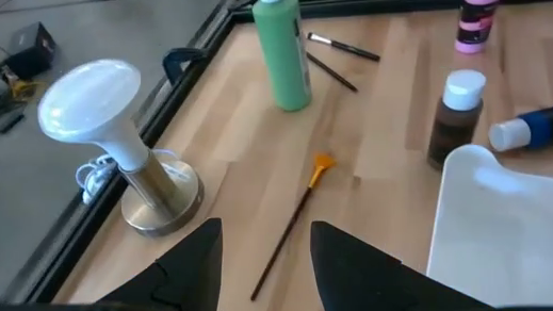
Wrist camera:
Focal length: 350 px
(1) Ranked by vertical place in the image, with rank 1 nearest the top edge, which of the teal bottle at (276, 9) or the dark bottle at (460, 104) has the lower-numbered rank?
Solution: The teal bottle.
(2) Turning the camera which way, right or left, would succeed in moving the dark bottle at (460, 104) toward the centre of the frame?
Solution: Right.
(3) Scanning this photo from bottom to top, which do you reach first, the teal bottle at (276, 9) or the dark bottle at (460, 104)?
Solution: The dark bottle.
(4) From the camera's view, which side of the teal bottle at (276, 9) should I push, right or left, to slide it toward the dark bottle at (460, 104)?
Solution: Left.
